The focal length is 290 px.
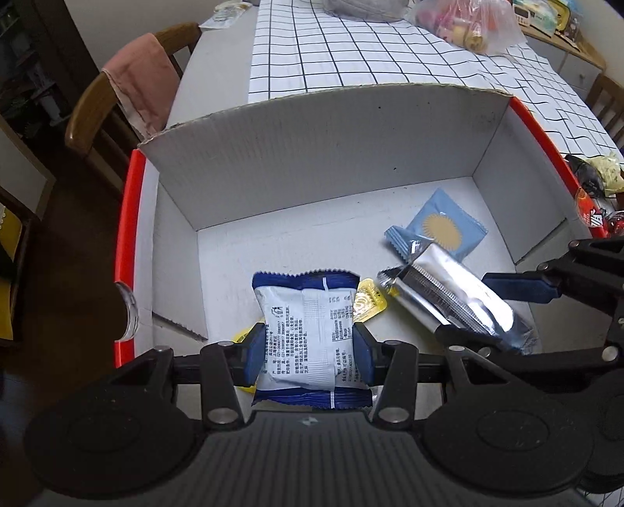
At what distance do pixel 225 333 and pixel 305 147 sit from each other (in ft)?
0.484

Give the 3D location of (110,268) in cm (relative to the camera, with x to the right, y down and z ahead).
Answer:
(-85.6, 3.9, 105.0)

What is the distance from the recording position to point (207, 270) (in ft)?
0.758

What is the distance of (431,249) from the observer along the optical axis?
18.2cm

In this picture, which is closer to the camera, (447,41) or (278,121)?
(278,121)

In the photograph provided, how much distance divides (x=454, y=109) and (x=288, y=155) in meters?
0.129

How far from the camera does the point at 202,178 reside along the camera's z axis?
19.3cm

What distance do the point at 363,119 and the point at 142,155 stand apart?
5.77 inches

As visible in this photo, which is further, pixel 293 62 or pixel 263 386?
pixel 293 62

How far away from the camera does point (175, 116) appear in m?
0.325

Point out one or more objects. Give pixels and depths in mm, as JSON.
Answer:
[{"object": "white box", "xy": [320, 164], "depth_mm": 209}, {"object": "blue-and-white snack packet", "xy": [307, 343], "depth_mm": 150}]

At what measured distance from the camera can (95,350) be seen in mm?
903

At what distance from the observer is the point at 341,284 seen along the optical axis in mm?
164

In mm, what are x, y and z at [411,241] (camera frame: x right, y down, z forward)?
(77, -13, 210)

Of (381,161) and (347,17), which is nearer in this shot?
(381,161)

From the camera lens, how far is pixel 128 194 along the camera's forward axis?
13.5 centimetres

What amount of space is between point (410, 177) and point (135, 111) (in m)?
0.606

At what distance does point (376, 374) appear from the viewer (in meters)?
0.097
